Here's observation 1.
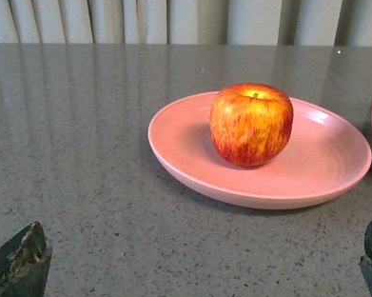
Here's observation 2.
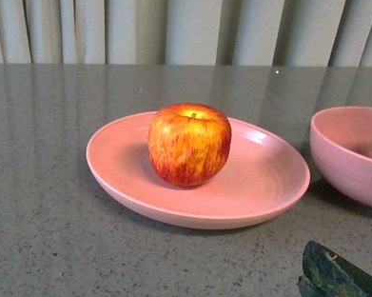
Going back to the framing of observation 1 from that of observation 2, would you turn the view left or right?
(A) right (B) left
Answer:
B
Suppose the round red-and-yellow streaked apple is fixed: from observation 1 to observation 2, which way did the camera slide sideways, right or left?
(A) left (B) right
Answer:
B
